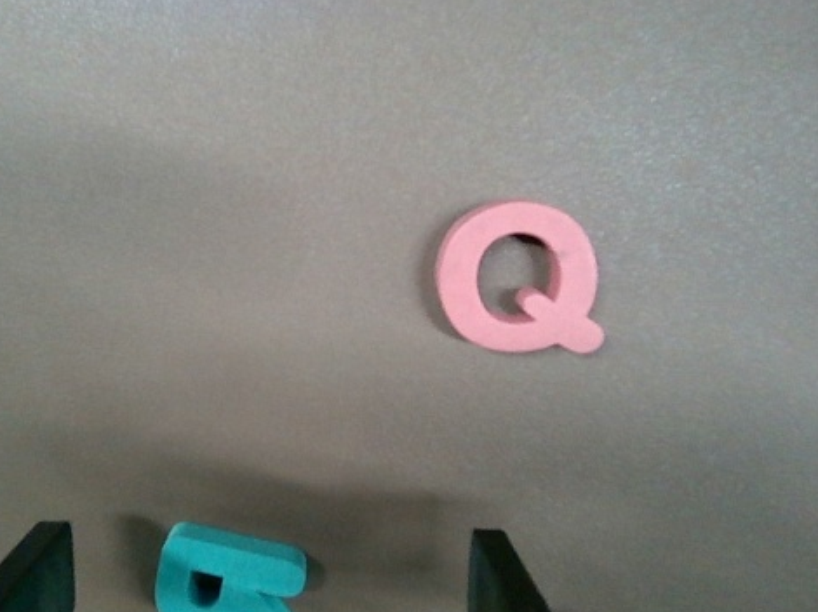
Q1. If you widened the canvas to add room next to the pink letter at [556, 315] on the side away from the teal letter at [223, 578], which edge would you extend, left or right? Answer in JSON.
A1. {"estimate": "right"}

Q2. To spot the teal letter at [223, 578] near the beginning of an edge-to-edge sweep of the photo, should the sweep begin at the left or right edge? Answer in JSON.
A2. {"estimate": "left"}

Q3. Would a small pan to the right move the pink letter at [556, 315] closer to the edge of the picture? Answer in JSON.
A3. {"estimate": "no"}

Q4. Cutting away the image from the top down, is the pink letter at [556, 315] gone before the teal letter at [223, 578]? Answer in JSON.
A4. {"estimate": "yes"}

